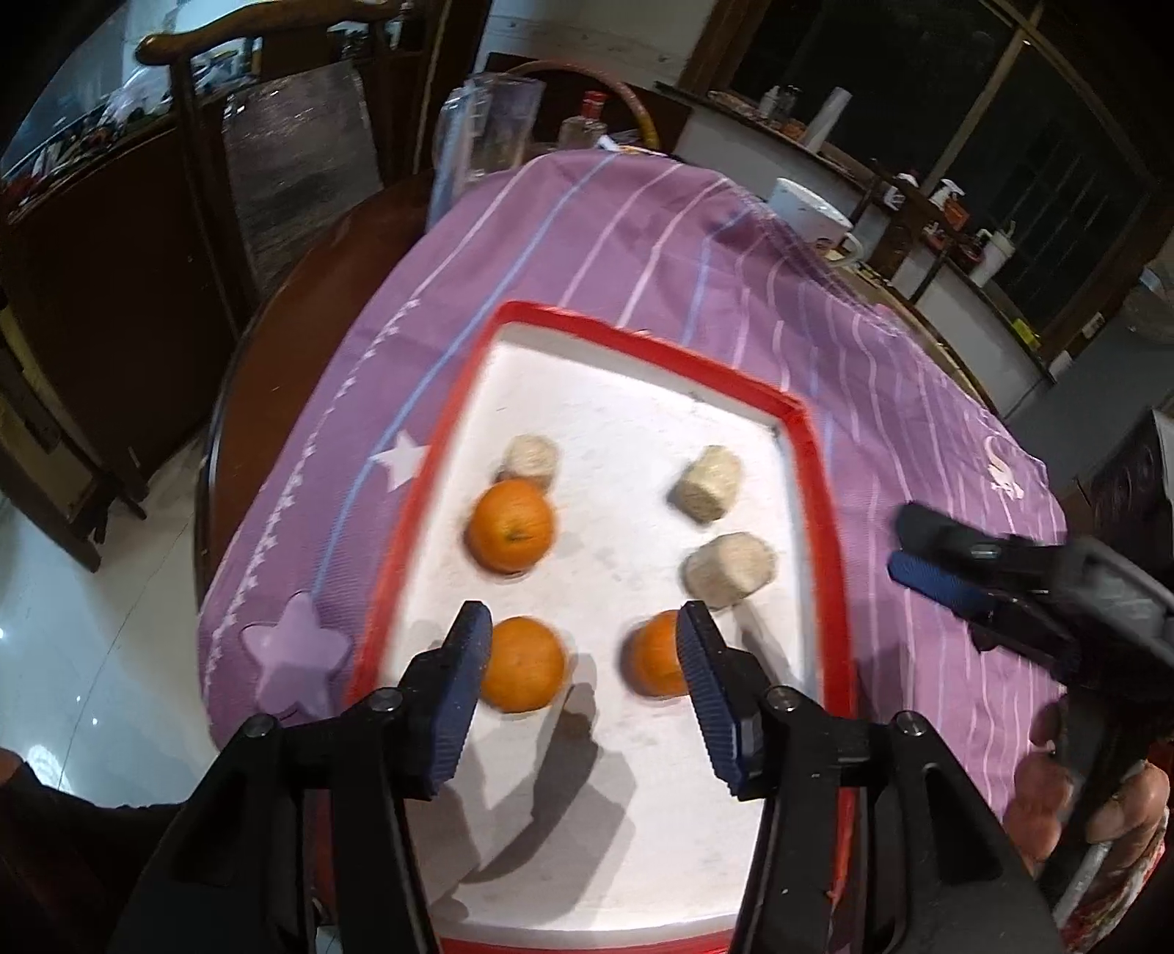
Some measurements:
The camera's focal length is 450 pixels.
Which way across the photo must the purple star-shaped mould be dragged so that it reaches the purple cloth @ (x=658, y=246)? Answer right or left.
Right
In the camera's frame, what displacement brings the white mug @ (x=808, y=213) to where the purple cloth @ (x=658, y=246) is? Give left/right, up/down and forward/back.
Left by 181 mm, down by 98 mm, back by 43 mm
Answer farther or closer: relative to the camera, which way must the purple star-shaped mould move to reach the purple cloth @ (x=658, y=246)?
Farther
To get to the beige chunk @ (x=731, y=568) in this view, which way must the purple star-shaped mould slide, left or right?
Right
